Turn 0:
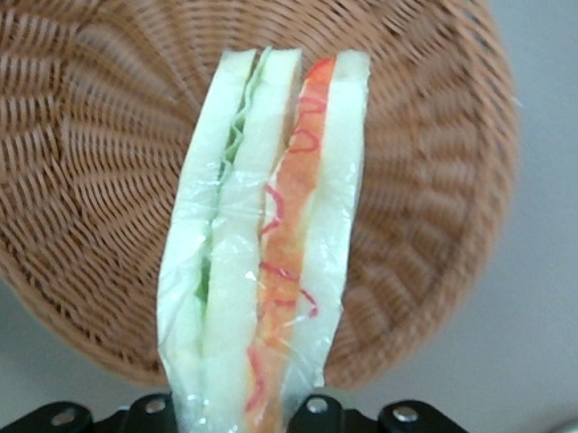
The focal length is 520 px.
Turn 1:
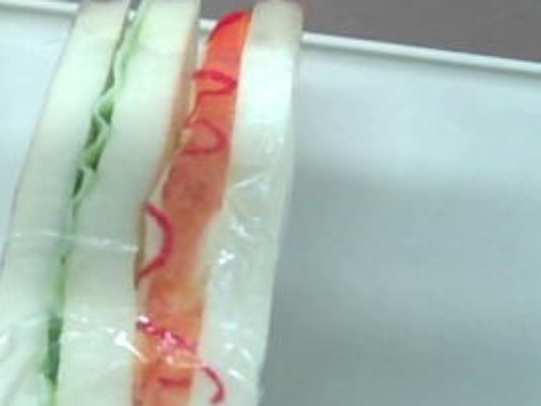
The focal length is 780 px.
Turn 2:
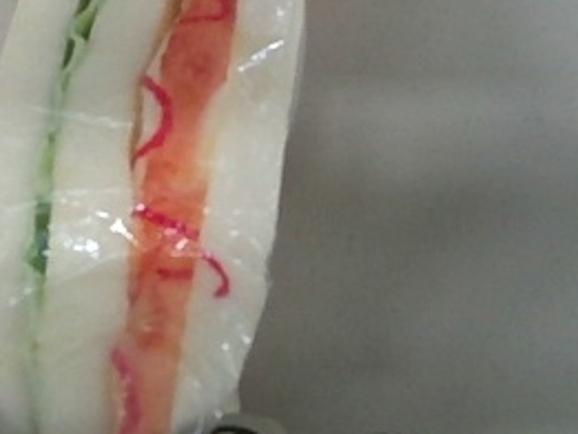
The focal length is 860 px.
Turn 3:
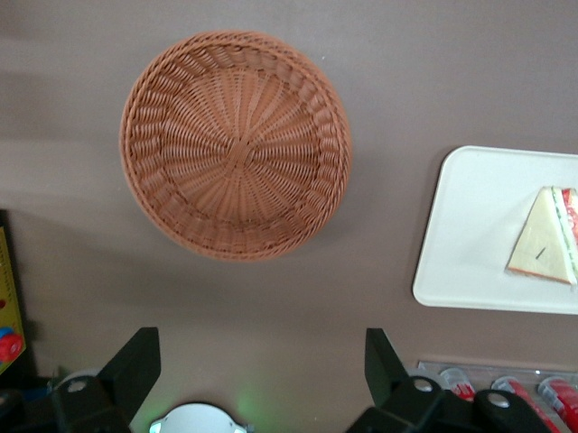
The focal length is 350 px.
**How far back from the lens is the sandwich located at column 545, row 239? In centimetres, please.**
49.9 centimetres

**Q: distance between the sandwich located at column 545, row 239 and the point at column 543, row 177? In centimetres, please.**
9.3 centimetres

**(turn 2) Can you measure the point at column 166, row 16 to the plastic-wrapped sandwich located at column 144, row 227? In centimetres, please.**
4.0 centimetres

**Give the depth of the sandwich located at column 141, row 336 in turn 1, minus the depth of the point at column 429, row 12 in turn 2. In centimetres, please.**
-6.6 centimetres

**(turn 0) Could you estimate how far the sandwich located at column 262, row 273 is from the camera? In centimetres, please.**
12.8 centimetres

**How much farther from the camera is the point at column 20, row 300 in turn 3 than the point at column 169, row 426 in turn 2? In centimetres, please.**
46.5 centimetres

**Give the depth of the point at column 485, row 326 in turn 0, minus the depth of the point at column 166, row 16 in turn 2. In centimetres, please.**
18.9 centimetres

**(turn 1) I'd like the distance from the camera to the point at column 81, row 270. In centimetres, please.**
13.2 centimetres

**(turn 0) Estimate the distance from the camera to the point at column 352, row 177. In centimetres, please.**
14.2 centimetres

